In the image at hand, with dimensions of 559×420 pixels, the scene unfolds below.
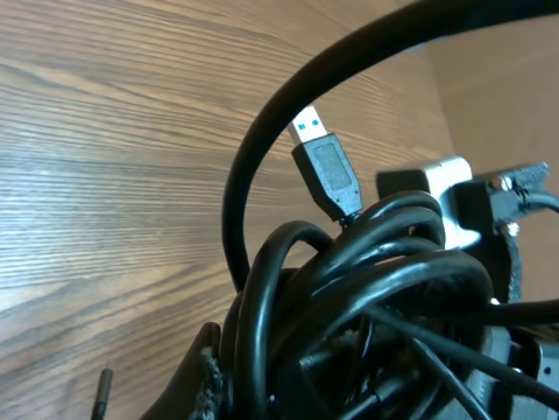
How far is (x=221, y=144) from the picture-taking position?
39.1 centimetres

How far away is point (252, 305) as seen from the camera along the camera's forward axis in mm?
83

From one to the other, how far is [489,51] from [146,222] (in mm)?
911

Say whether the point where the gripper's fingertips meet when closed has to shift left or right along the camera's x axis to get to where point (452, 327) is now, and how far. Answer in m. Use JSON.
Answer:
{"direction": "right", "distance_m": 0.069}

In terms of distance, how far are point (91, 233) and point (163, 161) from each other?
0.094 metres

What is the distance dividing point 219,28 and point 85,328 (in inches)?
13.63

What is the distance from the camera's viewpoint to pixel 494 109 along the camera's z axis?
35.06 inches

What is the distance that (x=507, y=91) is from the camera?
0.873 metres

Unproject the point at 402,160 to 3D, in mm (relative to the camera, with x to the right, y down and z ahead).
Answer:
(222, -90, 708)

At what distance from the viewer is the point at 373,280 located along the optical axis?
3.74 inches

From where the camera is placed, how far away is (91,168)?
28.3 centimetres

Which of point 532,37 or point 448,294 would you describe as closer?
point 448,294

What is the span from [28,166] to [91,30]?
0.447ft

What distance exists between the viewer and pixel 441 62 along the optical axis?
3.167ft

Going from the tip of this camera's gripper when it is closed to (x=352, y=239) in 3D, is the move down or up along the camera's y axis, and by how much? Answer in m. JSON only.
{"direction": "up", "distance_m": 0.026}

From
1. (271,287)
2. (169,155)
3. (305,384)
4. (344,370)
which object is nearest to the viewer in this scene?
(305,384)

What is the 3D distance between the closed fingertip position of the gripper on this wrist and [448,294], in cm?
7.6

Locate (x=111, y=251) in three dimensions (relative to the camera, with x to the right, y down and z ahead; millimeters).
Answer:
(-129, 32, 279)

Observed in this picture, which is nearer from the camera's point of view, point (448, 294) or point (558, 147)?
point (448, 294)

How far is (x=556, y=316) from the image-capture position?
0.134 m

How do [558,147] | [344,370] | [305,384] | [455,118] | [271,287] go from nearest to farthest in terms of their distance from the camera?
[305,384] < [271,287] < [344,370] < [558,147] < [455,118]

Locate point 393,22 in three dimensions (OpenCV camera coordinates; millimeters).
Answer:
(21, -35, 73)

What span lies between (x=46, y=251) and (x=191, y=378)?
9.11 inches

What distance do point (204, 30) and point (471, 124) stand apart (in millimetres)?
739

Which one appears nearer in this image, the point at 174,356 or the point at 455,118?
the point at 174,356

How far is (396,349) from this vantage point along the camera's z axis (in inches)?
5.28

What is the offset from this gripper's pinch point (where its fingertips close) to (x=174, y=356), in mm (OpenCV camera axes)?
(-77, 84, 204)
